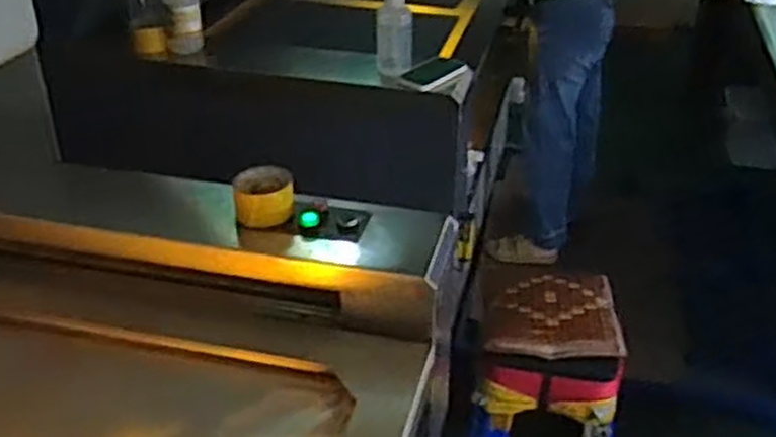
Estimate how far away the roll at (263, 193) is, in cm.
119.9
